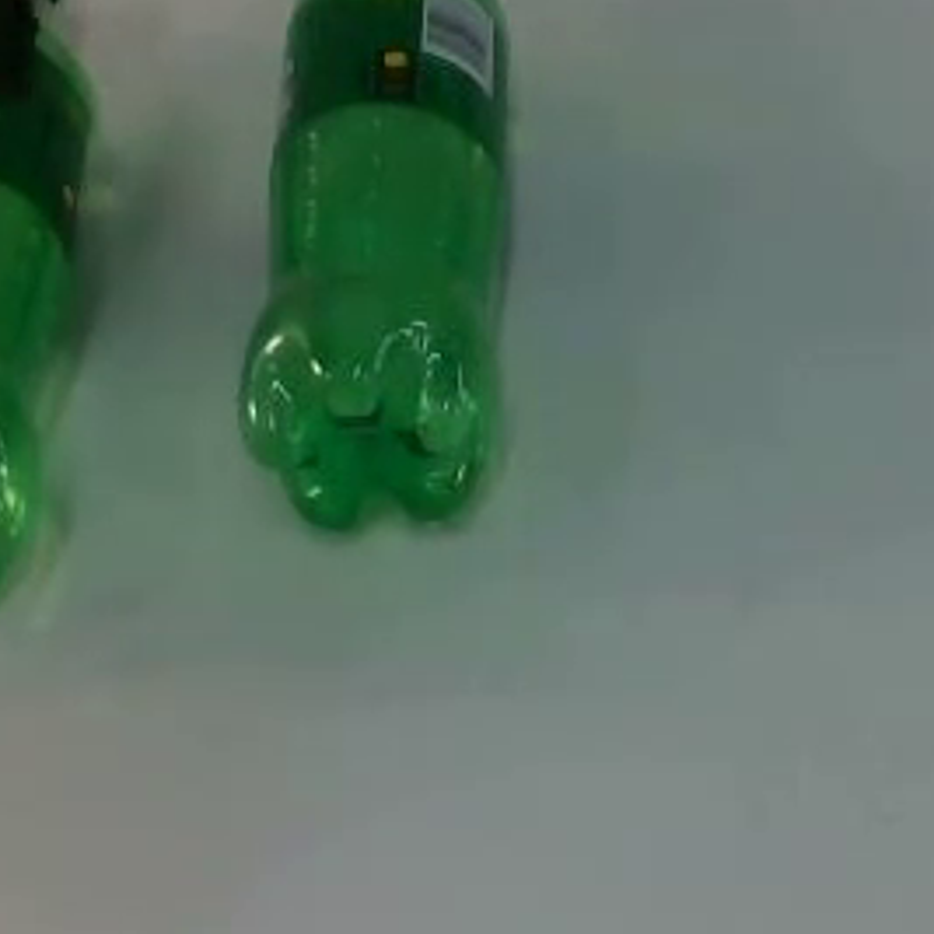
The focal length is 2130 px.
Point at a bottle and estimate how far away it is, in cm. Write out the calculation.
Position in the image: (369, 376)
Opposite edges: (271, 188), (506, 197)
Span in pixels = sqrt((506 - 271)^2 + (197 - 188)^2) = 235 px
Actual span ≈ 5.9 cm
Distance from the camera = focal length * actual span / span in pixels = 2130 * 5.9 / 235 = 53.5 cm
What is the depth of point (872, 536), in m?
0.515
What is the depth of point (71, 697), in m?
0.490
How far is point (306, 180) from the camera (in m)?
0.530
